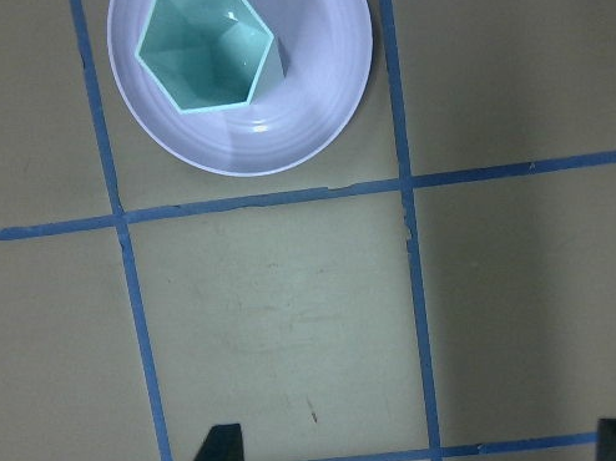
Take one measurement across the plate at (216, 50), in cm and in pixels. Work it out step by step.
Physical size ≈ 20.1 cm
Edges: (109, 50), (370, 50)
Size in pixels = 370 - 109 = 261 px
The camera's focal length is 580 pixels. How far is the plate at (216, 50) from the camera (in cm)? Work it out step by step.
Distance = focal length × physical size / size in pixels = 580 × 20.1 / 261 = 44.7 cm
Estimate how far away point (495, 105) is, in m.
0.462
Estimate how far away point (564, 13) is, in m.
0.448
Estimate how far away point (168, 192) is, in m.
0.485
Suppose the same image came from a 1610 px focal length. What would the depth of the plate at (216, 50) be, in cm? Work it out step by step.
Distance = focal length × physical size / size in pixels = 1610 × 20.1 / 261 = 124.0 cm
